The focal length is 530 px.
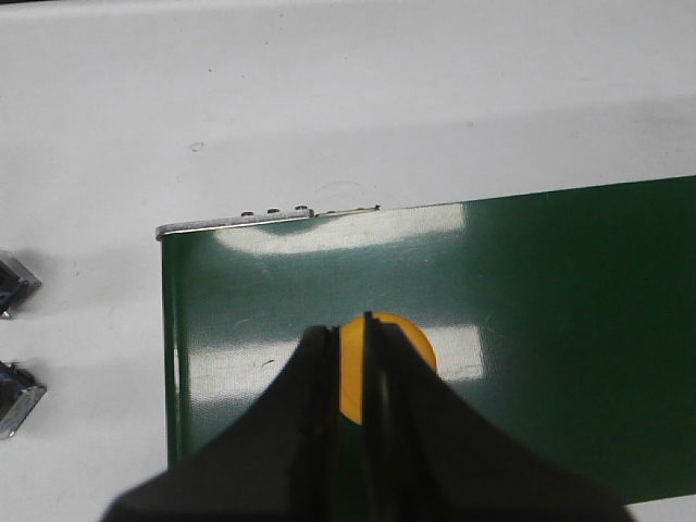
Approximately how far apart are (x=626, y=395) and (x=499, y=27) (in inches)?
9.89

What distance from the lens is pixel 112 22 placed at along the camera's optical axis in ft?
1.22

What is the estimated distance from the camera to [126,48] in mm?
367

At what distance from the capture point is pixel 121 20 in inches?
14.66

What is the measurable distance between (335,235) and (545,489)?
0.694ft

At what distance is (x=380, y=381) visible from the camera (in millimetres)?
100

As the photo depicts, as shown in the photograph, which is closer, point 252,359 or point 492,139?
point 252,359

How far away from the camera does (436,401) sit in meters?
0.08

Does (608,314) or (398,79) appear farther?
(398,79)

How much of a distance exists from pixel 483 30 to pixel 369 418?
328 mm

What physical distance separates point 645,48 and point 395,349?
361mm

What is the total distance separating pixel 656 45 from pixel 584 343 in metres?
0.23

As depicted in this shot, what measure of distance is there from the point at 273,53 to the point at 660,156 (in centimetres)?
26.5

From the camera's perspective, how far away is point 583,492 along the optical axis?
0.195 ft

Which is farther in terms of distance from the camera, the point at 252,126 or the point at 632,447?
the point at 252,126

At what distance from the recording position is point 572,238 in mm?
267

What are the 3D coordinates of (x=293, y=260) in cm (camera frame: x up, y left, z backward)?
(-1.2, 2.8, -26.5)

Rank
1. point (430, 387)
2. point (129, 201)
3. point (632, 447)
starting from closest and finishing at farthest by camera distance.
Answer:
point (430, 387) < point (632, 447) < point (129, 201)

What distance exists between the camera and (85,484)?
1.000 ft

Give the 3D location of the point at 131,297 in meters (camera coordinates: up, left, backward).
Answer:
(-0.037, 0.134, -0.329)

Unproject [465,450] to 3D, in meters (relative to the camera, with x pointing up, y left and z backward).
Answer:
(-0.027, -0.015, -0.069)

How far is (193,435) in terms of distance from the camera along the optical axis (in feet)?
0.81

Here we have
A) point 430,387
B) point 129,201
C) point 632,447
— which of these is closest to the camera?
point 430,387
